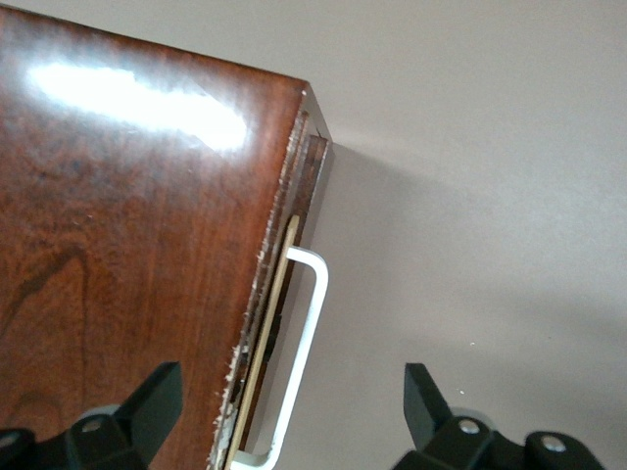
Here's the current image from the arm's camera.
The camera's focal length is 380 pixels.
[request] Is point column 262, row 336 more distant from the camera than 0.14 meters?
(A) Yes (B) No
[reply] (A)
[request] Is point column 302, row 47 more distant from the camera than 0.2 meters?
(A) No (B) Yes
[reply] (B)
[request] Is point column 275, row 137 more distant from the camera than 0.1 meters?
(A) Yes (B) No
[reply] (A)
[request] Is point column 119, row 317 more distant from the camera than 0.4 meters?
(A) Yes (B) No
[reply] (B)
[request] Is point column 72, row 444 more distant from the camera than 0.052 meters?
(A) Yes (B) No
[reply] (A)
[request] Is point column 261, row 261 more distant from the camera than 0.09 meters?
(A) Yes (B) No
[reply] (A)
